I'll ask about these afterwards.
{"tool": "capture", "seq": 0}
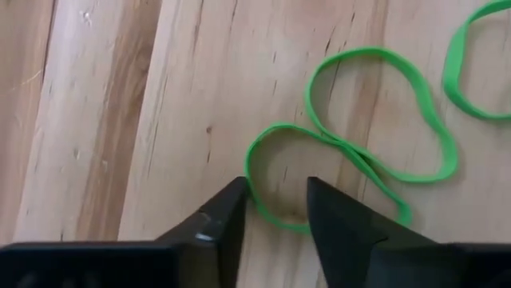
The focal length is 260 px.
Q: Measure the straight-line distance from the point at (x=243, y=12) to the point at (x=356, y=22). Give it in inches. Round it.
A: Around 2 inches.
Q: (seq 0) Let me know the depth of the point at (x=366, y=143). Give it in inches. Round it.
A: Roughly 4 inches from the viewpoint.
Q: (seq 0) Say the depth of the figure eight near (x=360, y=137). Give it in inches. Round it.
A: I'd estimate 4 inches.
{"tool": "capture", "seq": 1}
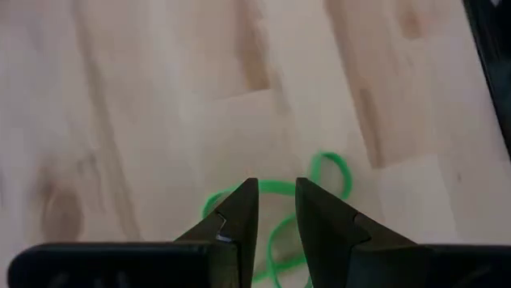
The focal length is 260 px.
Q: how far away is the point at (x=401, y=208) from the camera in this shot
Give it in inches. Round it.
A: I'd estimate 6 inches.
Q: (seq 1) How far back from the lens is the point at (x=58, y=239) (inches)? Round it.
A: The point at (x=58, y=239) sits about 5 inches away.
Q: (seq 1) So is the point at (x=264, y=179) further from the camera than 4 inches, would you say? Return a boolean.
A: true
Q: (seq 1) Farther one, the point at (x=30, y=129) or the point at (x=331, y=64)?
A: The point at (x=331, y=64) is further.
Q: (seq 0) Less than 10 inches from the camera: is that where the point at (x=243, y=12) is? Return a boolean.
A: true
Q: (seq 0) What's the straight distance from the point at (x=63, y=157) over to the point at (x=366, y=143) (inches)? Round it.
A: About 5 inches apart.
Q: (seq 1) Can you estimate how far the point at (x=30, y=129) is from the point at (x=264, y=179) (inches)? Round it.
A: About 4 inches, straight-line.
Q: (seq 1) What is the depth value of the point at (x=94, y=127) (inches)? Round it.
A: Close to 5 inches.
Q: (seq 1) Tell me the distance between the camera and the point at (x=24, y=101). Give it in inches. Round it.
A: Estimated at 5 inches.
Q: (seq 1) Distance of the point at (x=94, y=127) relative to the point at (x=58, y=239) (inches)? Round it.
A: roughly 2 inches
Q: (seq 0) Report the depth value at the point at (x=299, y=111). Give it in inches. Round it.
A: Estimated at 4 inches.
